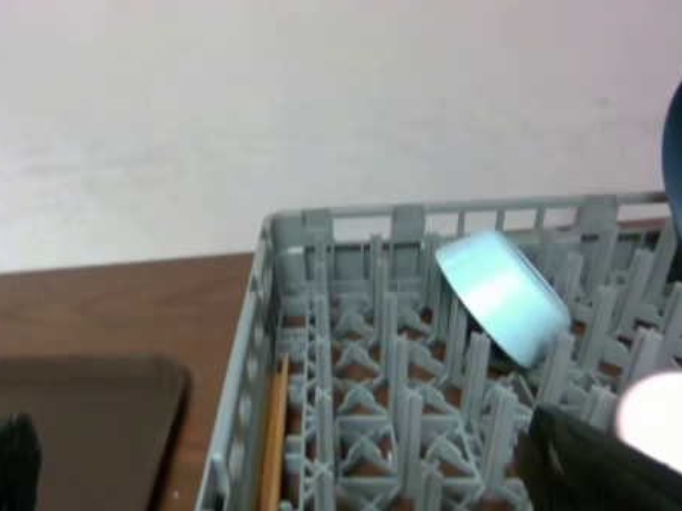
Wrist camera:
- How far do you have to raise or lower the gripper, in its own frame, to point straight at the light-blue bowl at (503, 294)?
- 91 mm down
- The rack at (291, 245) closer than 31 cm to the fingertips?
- no
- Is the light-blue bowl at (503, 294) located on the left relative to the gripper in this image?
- no
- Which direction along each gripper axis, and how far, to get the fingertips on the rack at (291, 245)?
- 19 mm right, 124 mm down, 425 mm forward
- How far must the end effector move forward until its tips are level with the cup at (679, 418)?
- 127 mm
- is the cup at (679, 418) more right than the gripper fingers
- yes
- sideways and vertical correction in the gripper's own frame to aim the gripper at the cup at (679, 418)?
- 210 mm right, 102 mm down
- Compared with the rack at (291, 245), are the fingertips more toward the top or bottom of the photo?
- bottom
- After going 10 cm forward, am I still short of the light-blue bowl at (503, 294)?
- yes
